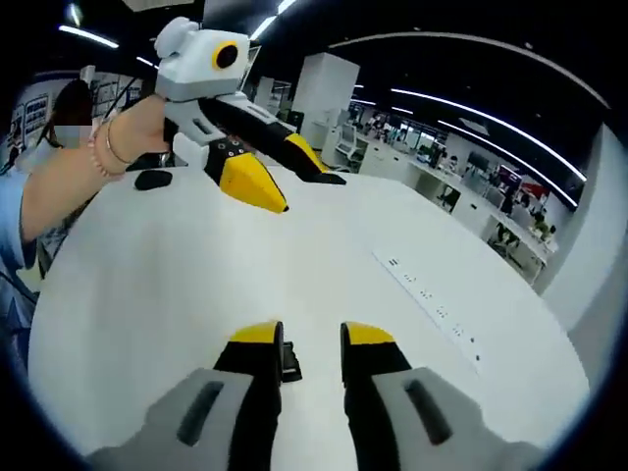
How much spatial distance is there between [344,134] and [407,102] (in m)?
2.377

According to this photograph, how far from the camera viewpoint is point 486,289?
0.329 m

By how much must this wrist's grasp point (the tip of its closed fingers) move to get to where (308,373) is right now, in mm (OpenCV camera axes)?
(-16, 71, 28)

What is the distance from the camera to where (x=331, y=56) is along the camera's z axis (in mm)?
3037

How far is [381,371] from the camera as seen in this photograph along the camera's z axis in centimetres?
6.4

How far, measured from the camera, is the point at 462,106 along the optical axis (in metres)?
2.672

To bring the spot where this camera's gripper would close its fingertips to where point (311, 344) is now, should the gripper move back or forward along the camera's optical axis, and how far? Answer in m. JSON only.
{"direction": "forward", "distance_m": 0.055}

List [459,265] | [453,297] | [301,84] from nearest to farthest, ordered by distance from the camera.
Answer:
[453,297] < [459,265] < [301,84]

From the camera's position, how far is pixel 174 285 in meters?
0.191

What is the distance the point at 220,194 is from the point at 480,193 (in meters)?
3.462

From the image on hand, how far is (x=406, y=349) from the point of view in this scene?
0.634ft

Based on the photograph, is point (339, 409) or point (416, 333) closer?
point (339, 409)

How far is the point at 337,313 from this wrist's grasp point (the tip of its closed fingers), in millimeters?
104

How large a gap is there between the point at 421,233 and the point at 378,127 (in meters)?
4.408

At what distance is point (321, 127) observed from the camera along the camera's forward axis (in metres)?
3.767

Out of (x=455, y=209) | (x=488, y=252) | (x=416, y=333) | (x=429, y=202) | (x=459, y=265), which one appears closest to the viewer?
(x=416, y=333)

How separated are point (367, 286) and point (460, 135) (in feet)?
16.580

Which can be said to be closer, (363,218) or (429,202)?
(363,218)

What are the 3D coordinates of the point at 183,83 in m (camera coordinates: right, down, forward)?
(-0.097, -0.112, 0.100)

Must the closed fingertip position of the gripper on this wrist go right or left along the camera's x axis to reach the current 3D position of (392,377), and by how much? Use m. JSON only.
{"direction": "right", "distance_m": 0.017}

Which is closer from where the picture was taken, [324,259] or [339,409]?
[339,409]

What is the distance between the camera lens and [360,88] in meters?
4.158

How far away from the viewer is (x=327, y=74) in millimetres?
3252

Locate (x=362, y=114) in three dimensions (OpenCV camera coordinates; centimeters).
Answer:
(115.9, -285.8, 425.5)

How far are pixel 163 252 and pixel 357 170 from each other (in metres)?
3.108

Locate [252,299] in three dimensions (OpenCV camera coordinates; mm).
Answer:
(-67, 72, 211)

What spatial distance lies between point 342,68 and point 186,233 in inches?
182.34
